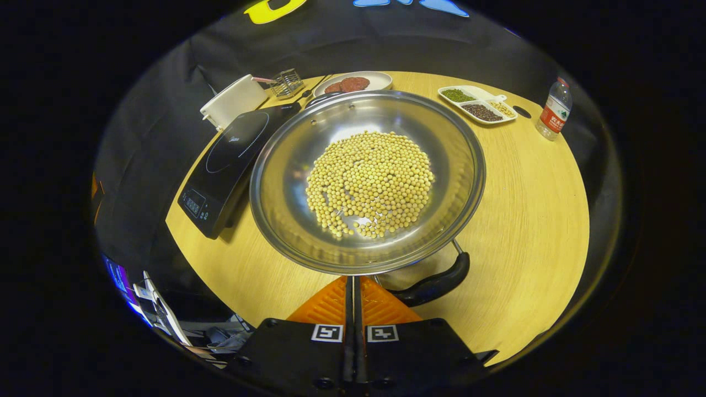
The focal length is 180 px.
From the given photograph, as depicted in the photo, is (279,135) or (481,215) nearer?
(481,215)

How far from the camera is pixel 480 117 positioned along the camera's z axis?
0.23 metres

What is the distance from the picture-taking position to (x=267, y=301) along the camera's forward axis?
19.6 cm

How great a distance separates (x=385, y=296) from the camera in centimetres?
10.3

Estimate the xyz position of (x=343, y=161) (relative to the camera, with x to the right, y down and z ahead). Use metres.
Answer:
(-0.015, -0.063, 0.231)

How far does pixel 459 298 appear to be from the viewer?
0.481ft

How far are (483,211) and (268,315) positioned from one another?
0.34m

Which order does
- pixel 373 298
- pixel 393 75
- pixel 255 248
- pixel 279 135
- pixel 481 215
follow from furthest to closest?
1. pixel 393 75
2. pixel 255 248
3. pixel 279 135
4. pixel 481 215
5. pixel 373 298

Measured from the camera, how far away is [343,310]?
88mm

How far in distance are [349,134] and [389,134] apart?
0.06 metres

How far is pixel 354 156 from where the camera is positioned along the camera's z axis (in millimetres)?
231

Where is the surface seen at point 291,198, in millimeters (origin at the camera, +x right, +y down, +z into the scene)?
(-78, -6, 209)

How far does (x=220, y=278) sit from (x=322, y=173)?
288 millimetres

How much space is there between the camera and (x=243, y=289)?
0.21 metres

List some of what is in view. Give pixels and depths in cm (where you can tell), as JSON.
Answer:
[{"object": "wide steel pot", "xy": [275, 187]}, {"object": "water bottle", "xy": [553, 110]}, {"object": "black induction cooktop", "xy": [226, 160], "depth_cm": 28.5}]

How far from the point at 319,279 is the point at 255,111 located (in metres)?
0.47

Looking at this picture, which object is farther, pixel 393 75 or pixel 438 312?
pixel 393 75

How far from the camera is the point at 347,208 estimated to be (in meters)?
0.21
